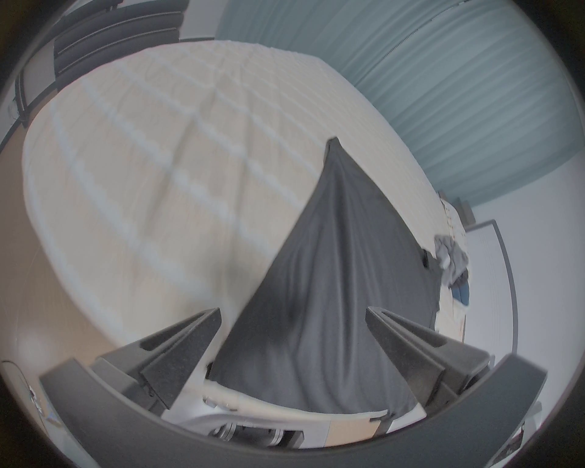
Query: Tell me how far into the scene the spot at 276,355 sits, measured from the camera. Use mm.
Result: 133 mm.
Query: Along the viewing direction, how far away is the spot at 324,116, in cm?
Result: 33.0 cm.
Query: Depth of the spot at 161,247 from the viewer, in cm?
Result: 11.6 cm.
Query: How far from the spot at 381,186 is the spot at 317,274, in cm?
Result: 31.7 cm.
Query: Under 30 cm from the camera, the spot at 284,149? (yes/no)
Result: Yes.
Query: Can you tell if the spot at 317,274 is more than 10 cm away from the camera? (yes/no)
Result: Yes.
